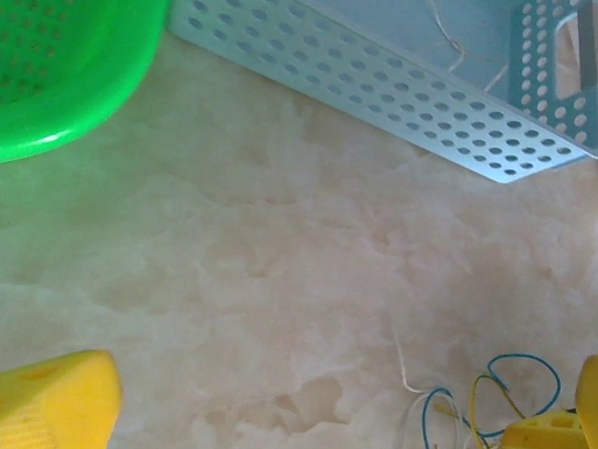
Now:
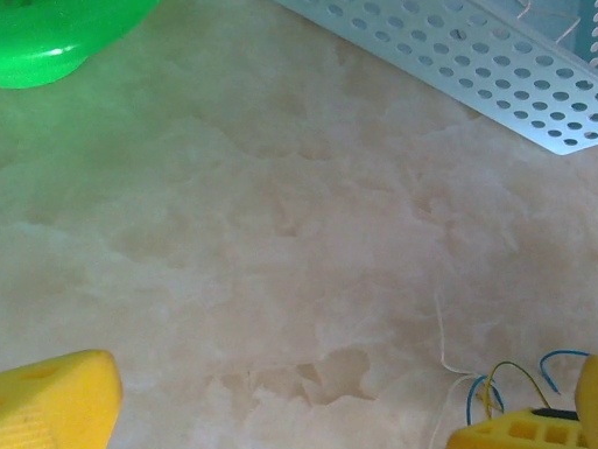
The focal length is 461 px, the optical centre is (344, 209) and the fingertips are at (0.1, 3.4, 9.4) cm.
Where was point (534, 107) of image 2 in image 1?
[474, 144]
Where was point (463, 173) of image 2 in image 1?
[416, 206]
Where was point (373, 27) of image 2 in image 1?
[325, 82]
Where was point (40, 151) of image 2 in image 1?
[22, 215]
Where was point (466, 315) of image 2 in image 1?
[428, 337]
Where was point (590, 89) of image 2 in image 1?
[519, 127]
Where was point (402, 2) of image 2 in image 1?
[349, 62]
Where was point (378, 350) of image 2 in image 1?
[349, 377]
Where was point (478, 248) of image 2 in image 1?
[435, 275]
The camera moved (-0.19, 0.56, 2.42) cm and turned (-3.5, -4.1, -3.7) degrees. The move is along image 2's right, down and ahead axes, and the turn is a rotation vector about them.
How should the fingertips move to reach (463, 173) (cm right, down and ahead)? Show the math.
Same point in image 1: (416, 206)
Lens distortion: small
Without the rotation = (416, 206) rotated by (3.5, 4.1, 3.7) degrees = (451, 183)
Shift in x = 451 - 463 = -12 px
Pixels from centre = 451 - 344 = 107 px
Depth = (focal length · move right - pixels from centre · move ahead) / shift = (461 · (-0.19) - 107 · 2.42) / (-12) = (-87.59 - 258.94) / (-12) = -346.53 / (-12) = 28.9 cm
Right of the camera = (x - centre x) · depth / focal length = (463 - 344) · 28.9 / 461 = 7.5 cm
Down from the camera = (y - centre y) · depth / focal length = (173 - 209) · 28.9 / 461 = -2.3 cm
From the fingertips = (right, down, depth) - fingertips = (7.5, -2.3, 28.9) - (0.1, 3.4, 9.4) = (7.4, -5.7, 19.5) cm
Would closing now pinch that exact spot? no
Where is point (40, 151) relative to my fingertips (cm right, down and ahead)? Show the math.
Same point in image 1: (22, 215)
Lens distortion: small
Without the rotation = (22, 215) rotated by (3.5, 4.1, 3.7) degrees = (69, 168)
Shift in x = 69 - 40 = 29 px
Pixels from centre = 69 - 344 = -275 px
Depth = (focal length · move right - pixels from centre · move ahead) / shift = (461 · (-0.19) - (-275) · 2.42) / 29 = (-87.59 - (-665.5)) / 29 = 577.91 / 29 = 19.9 cm
Right of the camera ≈ -13.3 cm
Down from the camera ≈ -2.5 cm
From the fingertips = (right, down, depth) - fingertips = (-13.3, -2.5, 19.9) - (0.1, 3.4, 9.4) = (-13.4, -5.9, 10.5) cm
Would closing now pinch that exact spot? no
